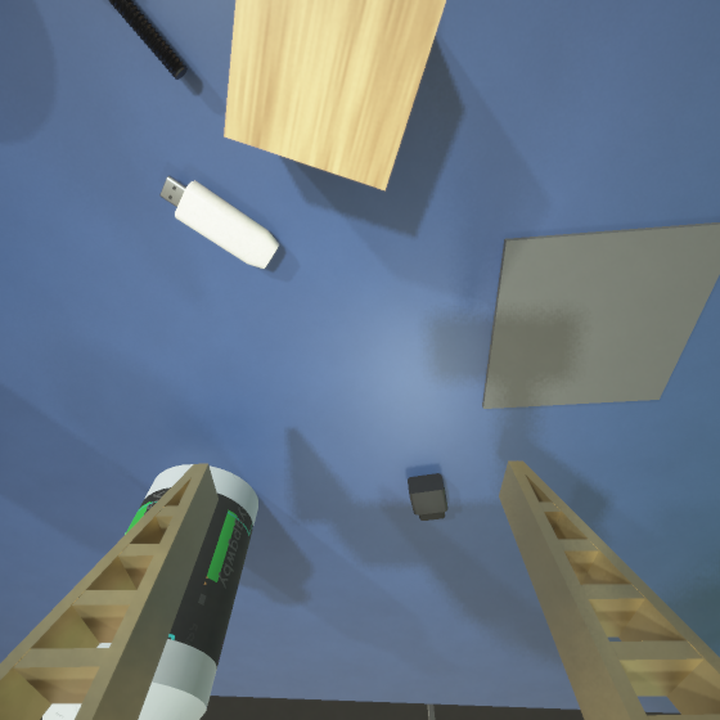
Looking down the gripper's axis, the fingertips are behind the tile at (597, 314) by 0.05 metres.
According to the wrist camera, the plug at (428, 496) sits relative to the claw's center line at 0.07 metres down.
From the hand's current position, the tile at (597, 314) is to the right.
Taken left-right from the claw, the plug at (428, 496) is located 0.04 metres right.
Measured along the approach axis, the fingertips are short of the block at (328, 80) by 0.01 metres.
